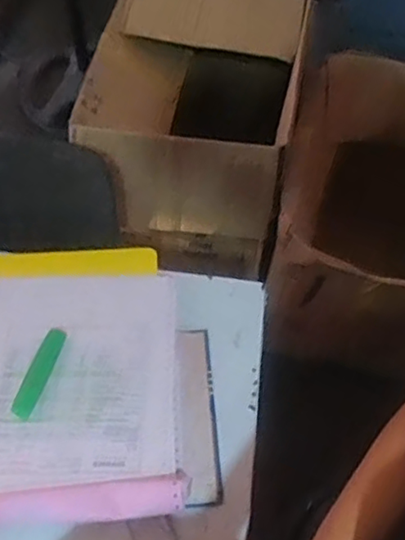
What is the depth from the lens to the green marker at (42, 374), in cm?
71.1
